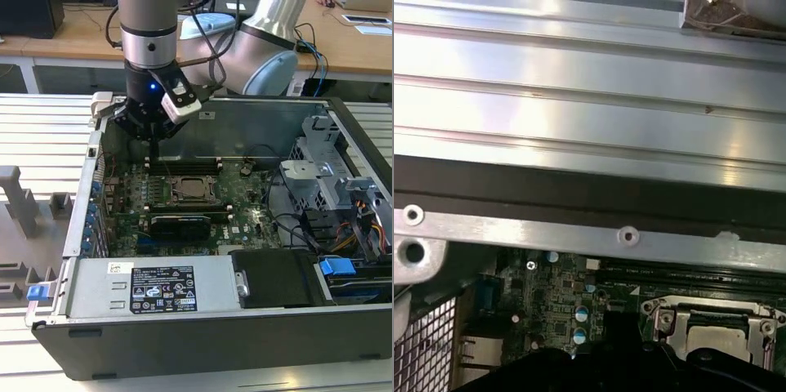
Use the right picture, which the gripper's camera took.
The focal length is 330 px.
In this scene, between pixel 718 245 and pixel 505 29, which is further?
pixel 505 29

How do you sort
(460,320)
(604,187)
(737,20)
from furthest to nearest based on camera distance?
(737,20) > (460,320) > (604,187)

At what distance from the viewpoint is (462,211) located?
0.075 meters

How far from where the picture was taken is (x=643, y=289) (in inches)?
8.70

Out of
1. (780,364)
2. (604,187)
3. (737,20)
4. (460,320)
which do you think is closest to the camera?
(604,187)

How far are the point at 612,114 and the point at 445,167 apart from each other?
7.48 inches

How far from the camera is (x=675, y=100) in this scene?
0.817 feet

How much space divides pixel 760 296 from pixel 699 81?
0.536 ft

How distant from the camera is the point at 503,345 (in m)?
0.198

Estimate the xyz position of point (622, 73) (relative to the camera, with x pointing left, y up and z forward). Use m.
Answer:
(-0.025, 0.094, 0.249)

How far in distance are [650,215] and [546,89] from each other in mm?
201

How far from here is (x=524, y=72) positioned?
249 mm

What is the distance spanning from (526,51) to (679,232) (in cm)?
22.3

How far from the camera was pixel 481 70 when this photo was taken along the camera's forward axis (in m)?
0.249

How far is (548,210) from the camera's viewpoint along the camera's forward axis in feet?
0.245

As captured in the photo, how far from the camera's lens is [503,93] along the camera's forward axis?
0.249 m

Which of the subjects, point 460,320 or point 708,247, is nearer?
point 708,247

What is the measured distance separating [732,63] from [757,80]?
0.023 metres

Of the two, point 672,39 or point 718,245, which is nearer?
point 718,245

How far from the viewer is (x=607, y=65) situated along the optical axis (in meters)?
0.249

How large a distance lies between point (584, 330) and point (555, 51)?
0.678ft

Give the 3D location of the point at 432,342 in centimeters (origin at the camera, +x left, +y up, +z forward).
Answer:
(7.9, -7.3, 16.2)

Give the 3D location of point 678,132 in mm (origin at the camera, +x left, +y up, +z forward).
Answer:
(-68, 49, 248)
